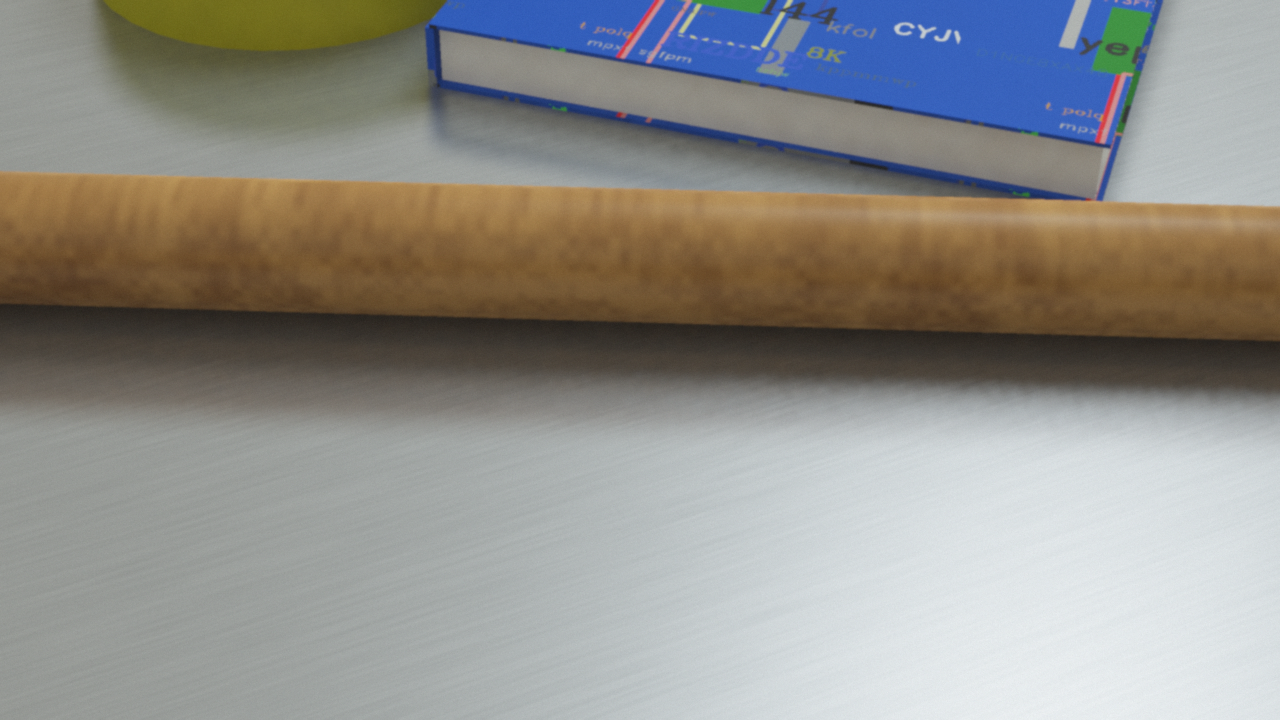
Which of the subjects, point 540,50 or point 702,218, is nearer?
point 702,218

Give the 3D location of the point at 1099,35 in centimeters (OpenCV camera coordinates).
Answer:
(9.9, -7.0, 45.3)

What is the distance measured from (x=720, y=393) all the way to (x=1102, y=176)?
108 millimetres

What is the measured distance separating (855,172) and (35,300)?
0.167 meters

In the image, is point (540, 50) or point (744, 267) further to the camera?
point (540, 50)

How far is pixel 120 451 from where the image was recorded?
368 millimetres

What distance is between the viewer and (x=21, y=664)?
1.075ft

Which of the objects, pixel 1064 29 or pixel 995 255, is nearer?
pixel 995 255

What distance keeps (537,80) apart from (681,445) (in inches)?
4.73

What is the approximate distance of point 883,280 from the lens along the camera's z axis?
37.9 cm

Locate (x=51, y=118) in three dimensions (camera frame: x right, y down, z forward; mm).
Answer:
(-128, -52, 455)

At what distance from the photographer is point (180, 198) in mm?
385

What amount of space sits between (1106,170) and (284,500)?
0.618ft

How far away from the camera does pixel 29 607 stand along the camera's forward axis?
1.107 feet

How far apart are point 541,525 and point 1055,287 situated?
0.103 metres

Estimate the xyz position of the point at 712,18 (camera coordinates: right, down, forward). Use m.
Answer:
(0.016, -0.075, 0.459)

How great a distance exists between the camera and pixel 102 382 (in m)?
0.383

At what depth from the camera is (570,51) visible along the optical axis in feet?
1.470

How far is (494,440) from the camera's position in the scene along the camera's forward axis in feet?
1.216

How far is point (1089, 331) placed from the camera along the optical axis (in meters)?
0.387

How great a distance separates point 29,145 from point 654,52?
134 mm
